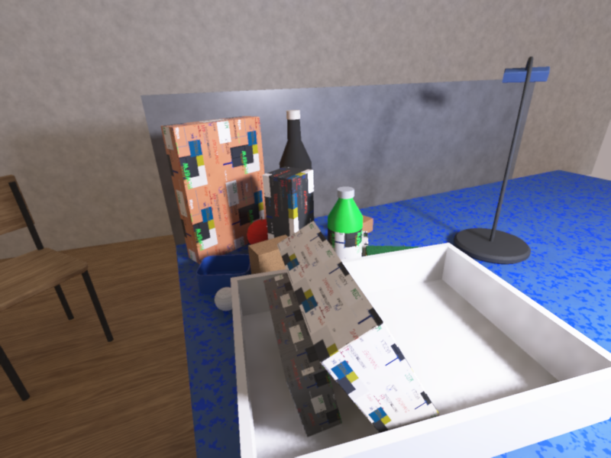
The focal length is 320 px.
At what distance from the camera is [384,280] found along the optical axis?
0.58 m

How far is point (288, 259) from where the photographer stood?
1.273ft

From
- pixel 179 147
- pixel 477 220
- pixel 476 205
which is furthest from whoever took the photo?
pixel 476 205

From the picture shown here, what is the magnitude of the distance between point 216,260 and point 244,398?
14.75 inches

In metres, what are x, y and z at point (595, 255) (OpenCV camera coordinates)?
(0.618, 0.056, 0.676)

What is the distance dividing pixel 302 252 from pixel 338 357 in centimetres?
15.6

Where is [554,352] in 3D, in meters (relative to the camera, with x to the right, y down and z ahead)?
(0.315, 0.156, 0.402)

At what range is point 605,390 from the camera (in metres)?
0.33

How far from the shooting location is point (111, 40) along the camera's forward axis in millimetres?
2189

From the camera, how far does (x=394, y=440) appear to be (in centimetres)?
27.2

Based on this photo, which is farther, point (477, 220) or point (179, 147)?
point (477, 220)

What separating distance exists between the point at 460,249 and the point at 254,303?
46.9cm

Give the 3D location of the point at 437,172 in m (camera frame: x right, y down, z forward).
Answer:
(0.535, -0.228, 1.288)

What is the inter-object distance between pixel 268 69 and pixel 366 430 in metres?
2.67

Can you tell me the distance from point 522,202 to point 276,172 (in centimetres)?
80.4

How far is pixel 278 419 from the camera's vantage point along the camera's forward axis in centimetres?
36.7

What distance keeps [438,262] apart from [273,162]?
606 mm

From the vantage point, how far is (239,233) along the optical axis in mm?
751

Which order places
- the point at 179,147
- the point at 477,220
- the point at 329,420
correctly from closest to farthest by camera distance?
the point at 329,420 < the point at 179,147 < the point at 477,220

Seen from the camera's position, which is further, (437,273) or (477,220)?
(477,220)

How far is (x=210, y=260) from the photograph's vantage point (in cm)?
65.0

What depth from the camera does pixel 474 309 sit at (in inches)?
20.80
